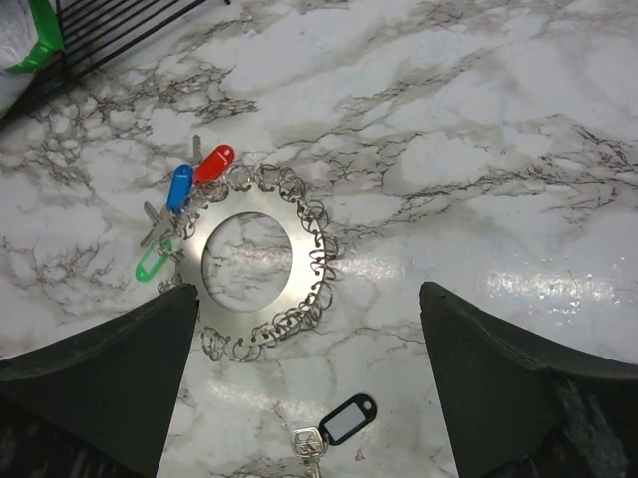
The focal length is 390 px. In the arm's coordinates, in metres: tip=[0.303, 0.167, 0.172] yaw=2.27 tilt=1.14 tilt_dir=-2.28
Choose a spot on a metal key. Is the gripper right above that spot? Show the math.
Metal key: pixel (309, 445)
Going straight down, the gripper lands at: (383, 313)
Gap right in the picture: about -0.061 m
Gap up in the picture: about -0.095 m
Picture right, in the arm's axes = (cos(yaw), sin(yaw)) = (cos(2.27), sin(2.27)) = (-0.644, 0.765)
Picture up, in the arm's axes = (-sin(yaw), cos(yaw)) = (-0.765, -0.644)
Move = gap right * picture right + gap up * picture up = -0.061 * (-0.644, 0.765) + (-0.095) * (-0.765, -0.644) = (0.112, 0.015) m
Goal = tip + move = (0.303, 0.167) + (0.112, 0.015) = (0.415, 0.182) m
Length of the move = sqrt(0.112^2 + 0.015^2) = 0.113 m
Lined up (within 0.02 m)? 0.113 >= 0.02, so no
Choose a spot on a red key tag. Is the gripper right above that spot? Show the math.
Red key tag: pixel (217, 161)
Going straight down, the gripper lands at: (383, 313)
Gap right in the picture: about -0.146 m
Gap up in the picture: about 0.142 m
Picture right, in the arm's axes = (cos(yaw), sin(yaw)) = (cos(2.27), sin(2.27)) = (-0.644, 0.765)
Picture up, in the arm's axes = (-sin(yaw), cos(yaw)) = (-0.765, -0.644)
Move = gap right * picture right + gap up * picture up = -0.146 * (-0.644, 0.765) + 0.142 * (-0.765, -0.644) = (-0.015, -0.203) m
Goal = tip + move = (0.303, 0.167) + (-0.015, -0.203) = (0.288, -0.036) m
Length of the move = sqrt((-0.015)^2 + (-0.203)^2) = 0.204 m
Lined up (within 0.02 m)? 0.204 >= 0.02, so no
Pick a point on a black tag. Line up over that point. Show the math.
Black tag: pixel (357, 412)
Going straight down, the gripper lands at: (383, 313)
Gap right in the picture: about -0.022 m
Gap up in the picture: about -0.070 m
Picture right, in the arm's axes = (cos(yaw), sin(yaw)) = (cos(2.27), sin(2.27)) = (-0.644, 0.765)
Picture up, in the arm's axes = (-sin(yaw), cos(yaw)) = (-0.765, -0.644)
Move = gap right * picture right + gap up * picture up = -0.022 * (-0.644, 0.765) + (-0.070) * (-0.765, -0.644) = (0.068, 0.028) m
Goal = tip + move = (0.303, 0.167) + (0.068, 0.028) = (0.371, 0.195) m
Length of the move = sqrt(0.068^2 + 0.028^2) = 0.074 m
Lined up before moving (within 0.02 m)? 0.074 >= 0.02, so no
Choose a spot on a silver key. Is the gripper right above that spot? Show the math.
Silver key: pixel (162, 219)
Going straight down, the gripper lands at: (383, 313)
Gap right in the picture: about -0.205 m
Gap up in the picture: about 0.094 m
Picture right, in the arm's axes = (cos(yaw), sin(yaw)) = (cos(2.27), sin(2.27)) = (-0.644, 0.765)
Picture up, in the arm's axes = (-sin(yaw), cos(yaw)) = (-0.765, -0.644)
Move = gap right * picture right + gap up * picture up = -0.205 * (-0.644, 0.765) + 0.094 * (-0.765, -0.644) = (0.060, -0.217) m
Goal = tip + move = (0.303, 0.167) + (0.060, -0.217) = (0.363, -0.050) m
Length of the move = sqrt(0.060^2 + (-0.217)^2) = 0.225 m
Lined up (within 0.02 m)? 0.225 >= 0.02, so no
